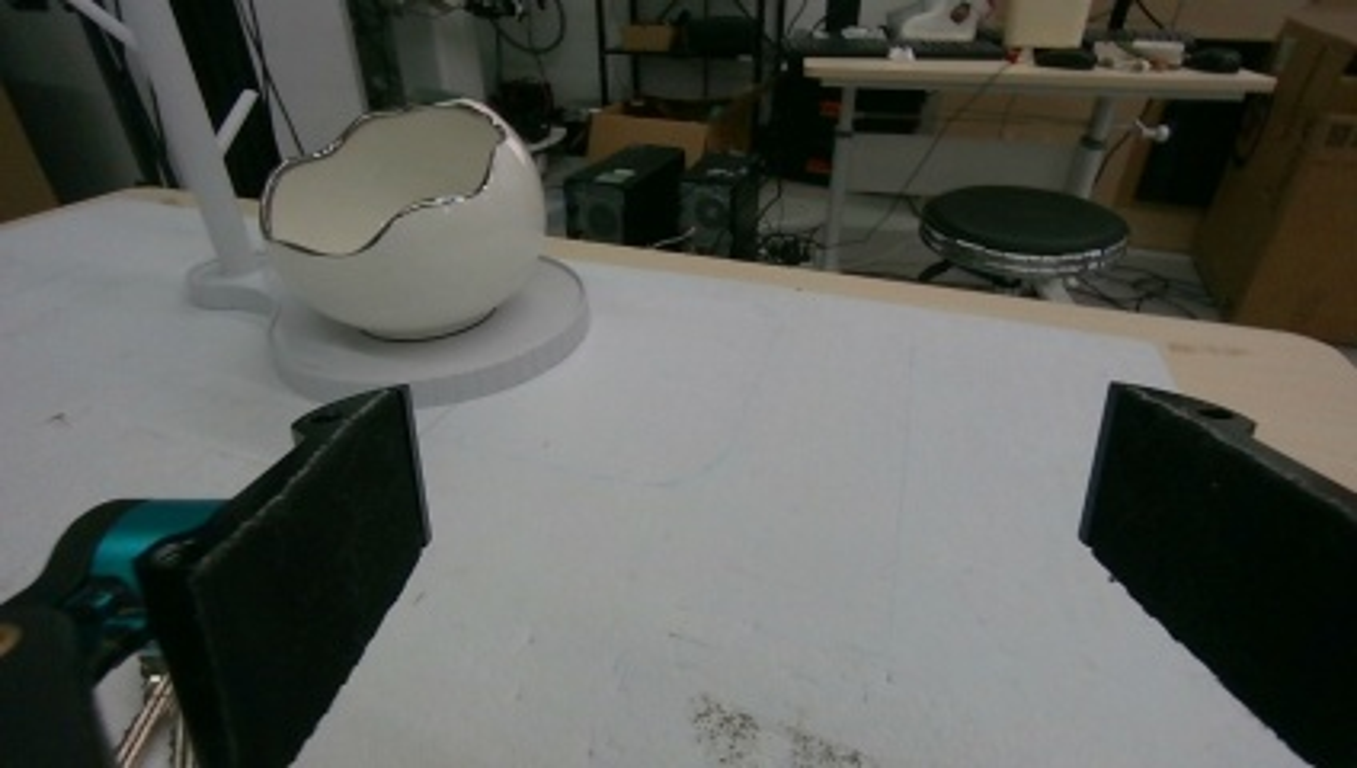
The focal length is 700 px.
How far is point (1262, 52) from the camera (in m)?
1.811
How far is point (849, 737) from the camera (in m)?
0.189
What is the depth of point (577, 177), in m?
1.710
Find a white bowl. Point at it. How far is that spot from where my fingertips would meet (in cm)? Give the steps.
Where the fingertips would meet: at (733, 423), depth ≈ 11.2 cm
White bowl: at (401, 216), depth ≈ 29.0 cm
Forward = object depth - fingertip depth = 29.0 - 11.2 = 17.8 cm
Right of the fingertips ≈ -12.4 cm
Down from the fingertips ≈ -7.6 cm
Total distance = √(forward² + right² + down²) = √(17.8² + (-12.4)² + (-7.6)²) = 23.0 cm
